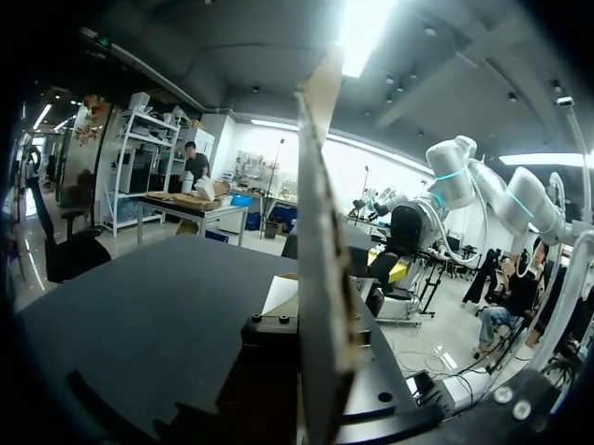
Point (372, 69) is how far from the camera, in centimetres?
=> about 222.4 centimetres
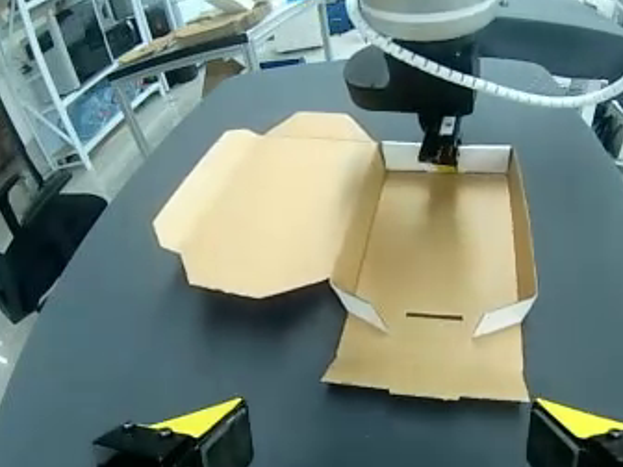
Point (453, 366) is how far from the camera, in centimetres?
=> about 25.6 centimetres
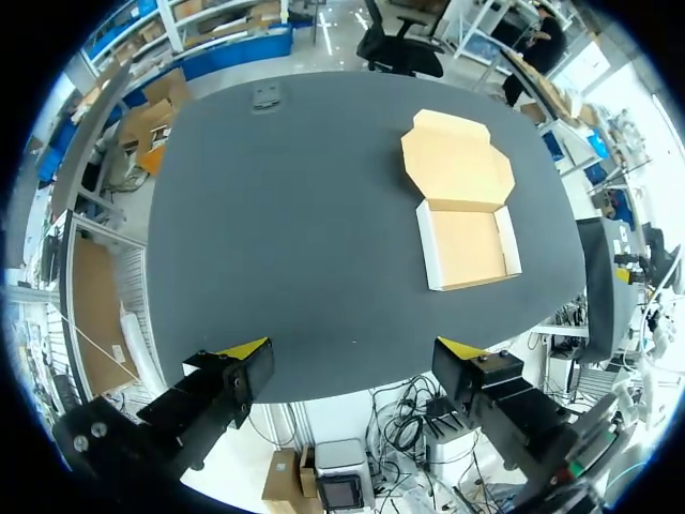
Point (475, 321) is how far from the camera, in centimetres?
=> about 36.6 centimetres
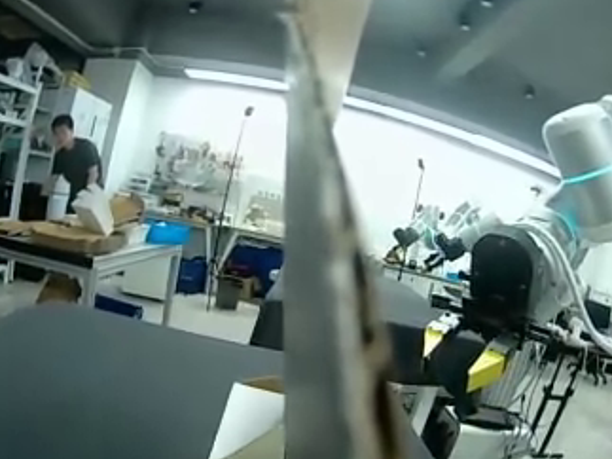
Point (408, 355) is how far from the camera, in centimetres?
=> about 115.9 centimetres
